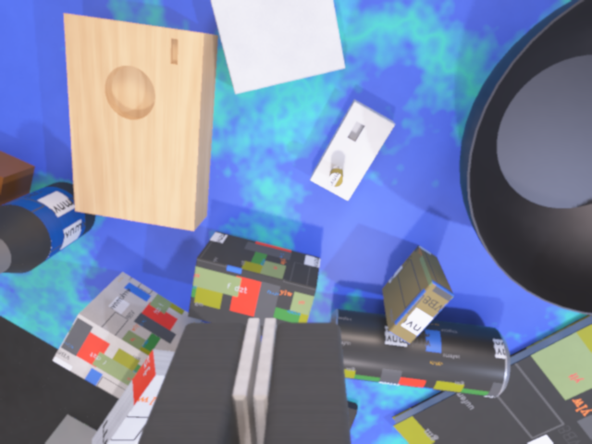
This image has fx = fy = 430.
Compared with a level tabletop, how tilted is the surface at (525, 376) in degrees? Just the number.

0

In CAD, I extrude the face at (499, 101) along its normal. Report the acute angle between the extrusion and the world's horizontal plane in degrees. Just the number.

48

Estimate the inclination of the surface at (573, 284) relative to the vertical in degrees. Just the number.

13

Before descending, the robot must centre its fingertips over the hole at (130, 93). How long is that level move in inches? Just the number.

5

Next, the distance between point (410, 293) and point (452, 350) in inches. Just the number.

2

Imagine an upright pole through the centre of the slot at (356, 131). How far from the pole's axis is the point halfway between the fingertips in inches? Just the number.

1

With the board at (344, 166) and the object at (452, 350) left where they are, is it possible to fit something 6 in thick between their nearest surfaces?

Nope.

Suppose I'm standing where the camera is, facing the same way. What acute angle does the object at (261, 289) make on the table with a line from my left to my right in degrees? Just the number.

13

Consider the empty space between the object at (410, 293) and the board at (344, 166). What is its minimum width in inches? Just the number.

3

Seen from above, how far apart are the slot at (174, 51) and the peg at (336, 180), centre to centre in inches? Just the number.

5

